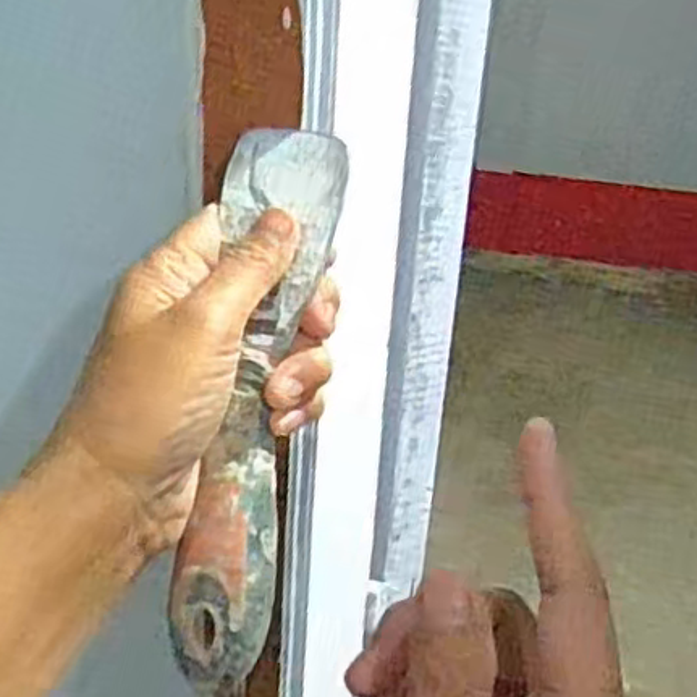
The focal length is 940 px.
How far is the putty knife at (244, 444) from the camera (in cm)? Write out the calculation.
Opposite edges: (294, 128), (201, 686)
Actual size parallel to the image plane: about 19.3 cm
Size in the image = sqrt((294 - 201)^2 + (686 - 128)^2) = 566 px
Distance = focal length * actual size / size in the image = 940 * 19.3 / 566 = 32.1 cm
